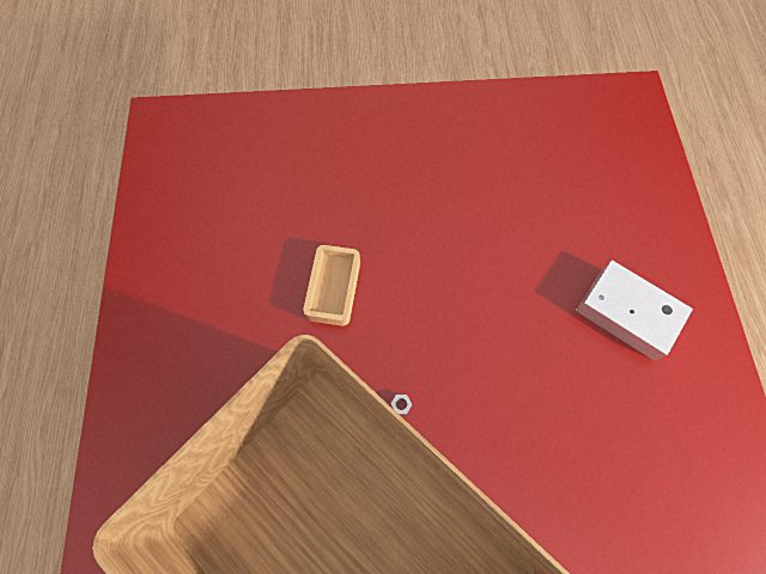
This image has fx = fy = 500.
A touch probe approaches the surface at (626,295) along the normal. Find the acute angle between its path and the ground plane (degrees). 90 degrees
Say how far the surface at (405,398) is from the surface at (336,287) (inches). 5 in
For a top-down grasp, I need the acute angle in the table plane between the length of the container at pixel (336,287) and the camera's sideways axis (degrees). 81 degrees
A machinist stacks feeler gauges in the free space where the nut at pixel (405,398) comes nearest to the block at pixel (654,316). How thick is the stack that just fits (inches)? 7 in
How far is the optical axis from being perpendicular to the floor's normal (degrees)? 69 degrees
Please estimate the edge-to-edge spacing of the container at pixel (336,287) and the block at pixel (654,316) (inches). 8 in
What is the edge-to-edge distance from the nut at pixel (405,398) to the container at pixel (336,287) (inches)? 3 in
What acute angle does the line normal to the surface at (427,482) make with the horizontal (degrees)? 90 degrees
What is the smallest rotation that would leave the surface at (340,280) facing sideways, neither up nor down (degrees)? 90 degrees
